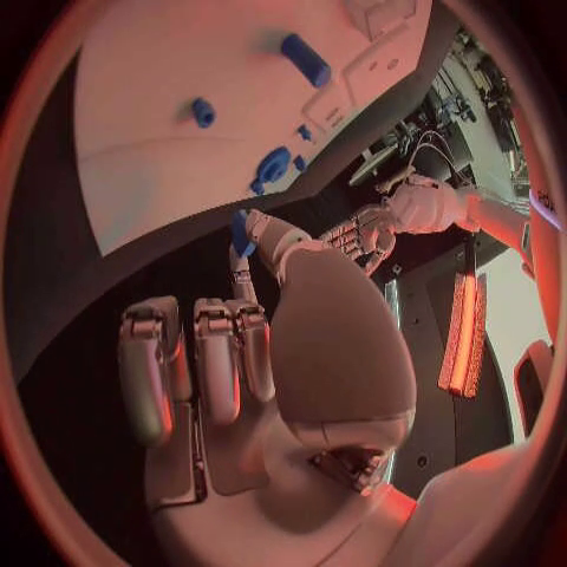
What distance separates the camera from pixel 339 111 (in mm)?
182

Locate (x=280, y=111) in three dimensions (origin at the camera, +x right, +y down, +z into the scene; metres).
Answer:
(0.002, -0.150, 0.136)

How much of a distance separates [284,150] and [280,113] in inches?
2.72

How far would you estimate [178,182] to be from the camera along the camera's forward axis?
12.8 cm

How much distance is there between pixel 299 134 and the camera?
7.93 inches

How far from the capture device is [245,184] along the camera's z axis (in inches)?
9.28

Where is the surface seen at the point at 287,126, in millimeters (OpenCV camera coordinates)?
(11, -163, 170)

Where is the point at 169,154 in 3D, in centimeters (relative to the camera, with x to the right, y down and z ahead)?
(-8.6, -8.1, 9.2)

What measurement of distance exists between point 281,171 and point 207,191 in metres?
0.12

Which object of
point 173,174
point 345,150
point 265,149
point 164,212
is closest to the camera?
point 173,174

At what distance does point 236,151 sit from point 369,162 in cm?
170.0

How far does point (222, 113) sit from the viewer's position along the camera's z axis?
3.72 inches

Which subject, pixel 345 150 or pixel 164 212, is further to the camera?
pixel 345 150

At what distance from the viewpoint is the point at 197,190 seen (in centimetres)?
16.5

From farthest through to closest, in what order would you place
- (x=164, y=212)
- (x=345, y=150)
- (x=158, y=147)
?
1. (x=345, y=150)
2. (x=164, y=212)
3. (x=158, y=147)

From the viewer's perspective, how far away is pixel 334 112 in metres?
0.18

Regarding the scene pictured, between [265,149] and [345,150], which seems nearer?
[265,149]

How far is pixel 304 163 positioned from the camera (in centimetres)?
26.9

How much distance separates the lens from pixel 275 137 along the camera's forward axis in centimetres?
17.6

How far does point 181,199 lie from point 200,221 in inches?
3.48

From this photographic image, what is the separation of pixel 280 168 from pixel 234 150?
0.10m

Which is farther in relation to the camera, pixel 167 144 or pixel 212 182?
pixel 212 182

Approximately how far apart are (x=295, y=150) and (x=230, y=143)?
0.499 feet
